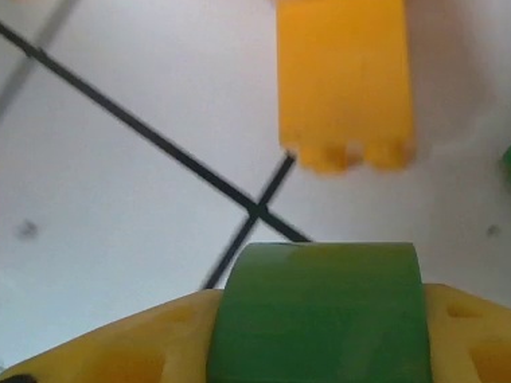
Q: From the camera's viewpoint, does the yellow block located at (344,71) sit closer or farther than the green brick located at (316,311)?
A: farther
Q: In the image, going from the green brick located at (316,311) to the yellow block located at (344,71), is the direction up or down?
A: up
Q: answer left or right: which way must the yellow block located at (344,71) move to be horizontally centred in the image?
A: left
